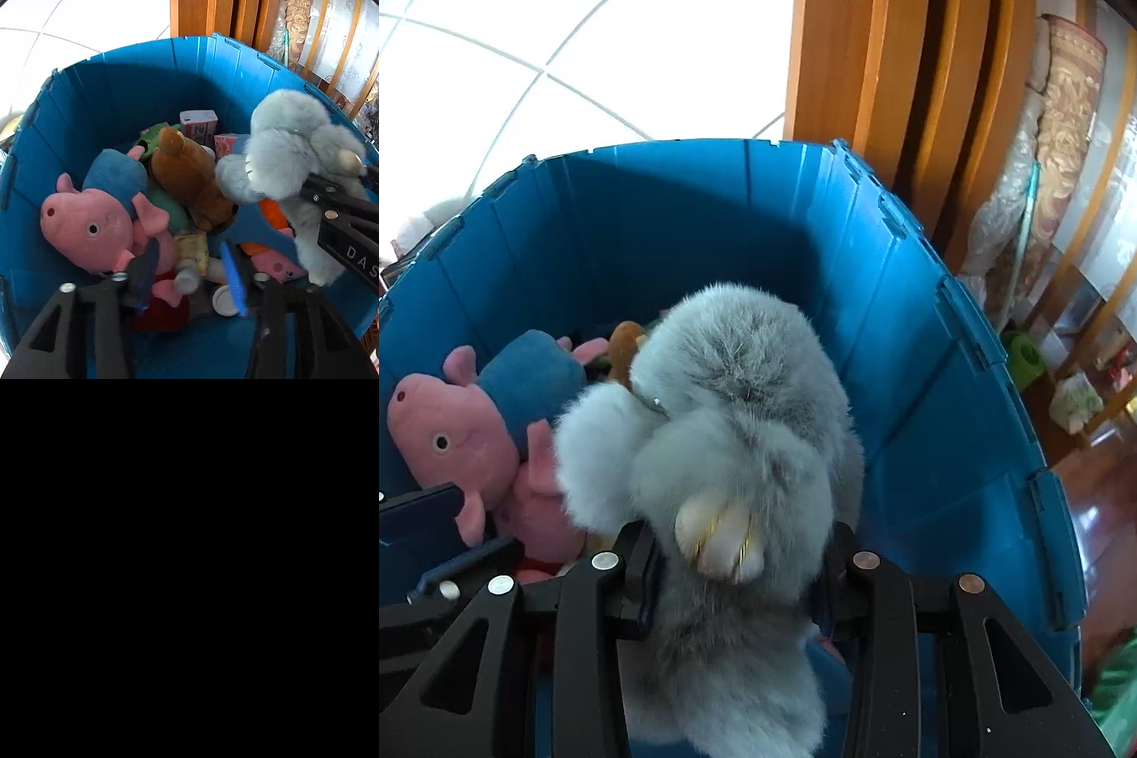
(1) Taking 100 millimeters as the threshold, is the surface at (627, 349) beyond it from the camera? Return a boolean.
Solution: true
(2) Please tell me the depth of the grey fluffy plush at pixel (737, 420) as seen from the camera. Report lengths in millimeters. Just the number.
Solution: 87
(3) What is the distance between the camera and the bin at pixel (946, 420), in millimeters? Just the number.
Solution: 166
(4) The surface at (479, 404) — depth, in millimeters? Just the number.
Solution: 194
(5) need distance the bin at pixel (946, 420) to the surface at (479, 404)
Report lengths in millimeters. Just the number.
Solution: 290
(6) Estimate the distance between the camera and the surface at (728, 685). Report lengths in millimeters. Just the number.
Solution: 63
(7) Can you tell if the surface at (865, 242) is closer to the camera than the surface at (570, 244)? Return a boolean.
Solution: true
